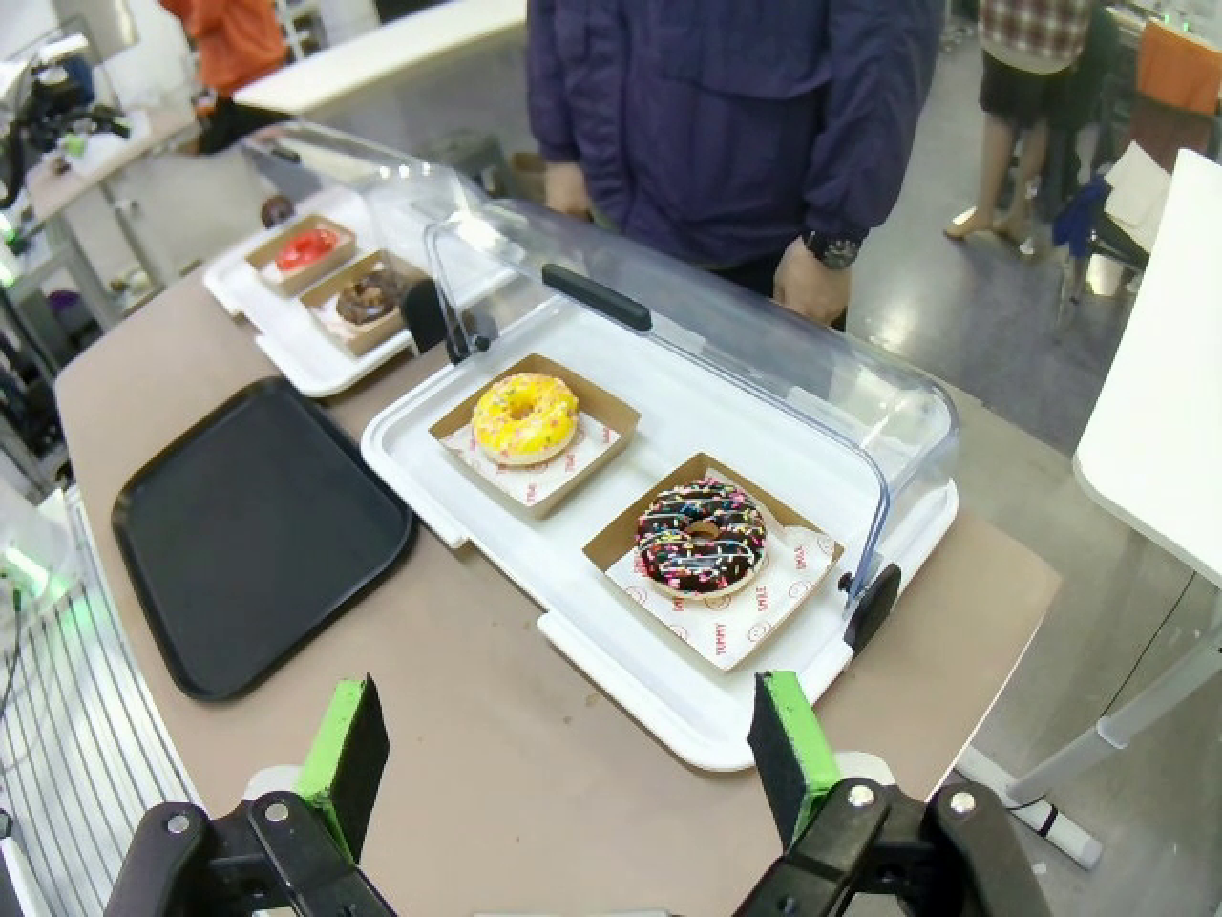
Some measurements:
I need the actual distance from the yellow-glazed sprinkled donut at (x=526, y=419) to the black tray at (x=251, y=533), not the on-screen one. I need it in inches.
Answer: 11.2
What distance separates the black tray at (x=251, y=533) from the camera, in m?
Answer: 0.587
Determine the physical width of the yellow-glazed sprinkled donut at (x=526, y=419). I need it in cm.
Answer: 9.5
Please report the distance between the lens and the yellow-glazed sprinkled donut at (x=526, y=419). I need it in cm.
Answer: 58.3
